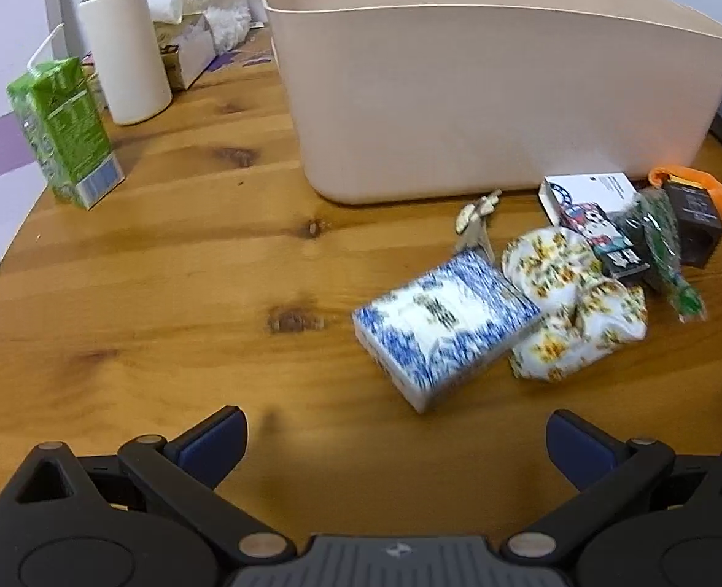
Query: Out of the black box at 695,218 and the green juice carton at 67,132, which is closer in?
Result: black box
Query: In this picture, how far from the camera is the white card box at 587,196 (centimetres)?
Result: 23
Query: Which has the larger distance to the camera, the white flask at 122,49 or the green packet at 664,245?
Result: white flask
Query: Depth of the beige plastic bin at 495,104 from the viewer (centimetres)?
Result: 21
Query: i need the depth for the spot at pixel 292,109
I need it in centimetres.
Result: 23
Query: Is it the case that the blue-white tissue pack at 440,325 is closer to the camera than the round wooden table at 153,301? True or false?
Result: true
